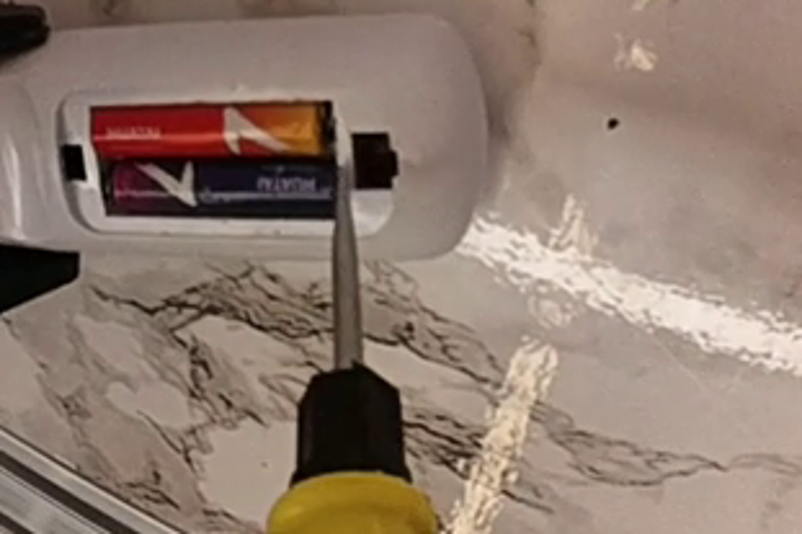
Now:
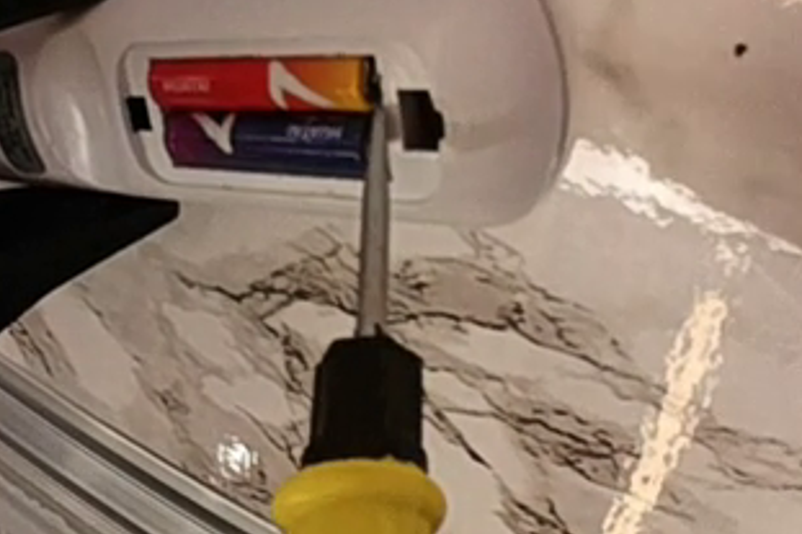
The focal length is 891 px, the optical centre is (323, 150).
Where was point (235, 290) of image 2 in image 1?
[149, 304]
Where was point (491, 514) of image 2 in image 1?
hidden
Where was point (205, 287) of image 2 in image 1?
[119, 300]
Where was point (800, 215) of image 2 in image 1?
[652, 257]
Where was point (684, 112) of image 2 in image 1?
[563, 170]
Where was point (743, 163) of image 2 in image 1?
[608, 214]
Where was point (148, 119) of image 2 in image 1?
moved
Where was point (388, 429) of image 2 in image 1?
on the gripper
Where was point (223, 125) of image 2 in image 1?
moved
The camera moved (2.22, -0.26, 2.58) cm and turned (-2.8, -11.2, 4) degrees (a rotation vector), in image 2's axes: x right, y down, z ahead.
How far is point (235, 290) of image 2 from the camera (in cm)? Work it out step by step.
In image 1: (149, 304)
Lens distortion: small
With the camera's turn undone = (149, 304) rotated by (2.8, 11.2, -4) degrees = (335, 263)
Parallax in x = 335 − 235 = 100 px
Pixels from centre = 335 − 323 = 12 px
Depth = (focal length × move right − pixels from centre × move ahead) / parallax = (891 × 2.22 − 12 × 2.58) / 100 = (1978.02 − 30.96) / 100 = 1947.06 / 100 = 19.5 cm
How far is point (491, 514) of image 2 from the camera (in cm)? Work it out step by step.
In image 1: hidden, so can't triangulate
Depth ≈ 17.9 cm
